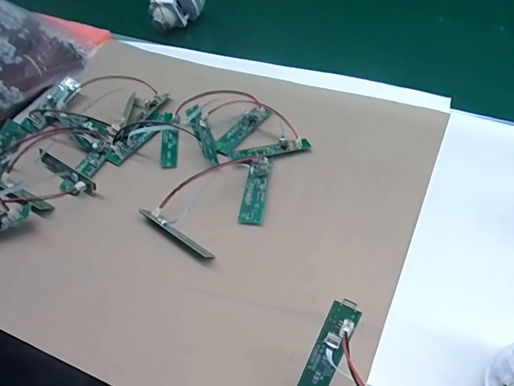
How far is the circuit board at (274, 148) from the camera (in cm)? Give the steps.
Opposite edges: (229, 158), (309, 142)
Actual size ≈ 8.4 cm
Apparent size = √((309 - 229)² + (158 - 142)²) = 82 px
Focal length ≈ 390 px
Depth = focal length · actual size / apparent size = 390 · 8.4 / 82 = 40.0 cm
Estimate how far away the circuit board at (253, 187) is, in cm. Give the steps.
Opposite edges: (262, 157), (249, 224)
Actual size ≈ 6.6 cm
Apparent size = √((262 - 249)² + (224 - 157)²) = 68 px
Depth = focal length · actual size / apparent size = 390 · 6.6 / 68 = 37.9 cm
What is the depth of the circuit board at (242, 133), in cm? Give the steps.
Opposite edges: (218, 151), (264, 108)
Actual size ≈ 6.9 cm
Apparent size = √((264 - 218)² + (151 - 108)²) = 63 px
Depth = focal length · actual size / apparent size = 390 · 6.9 / 63 = 42.7 cm
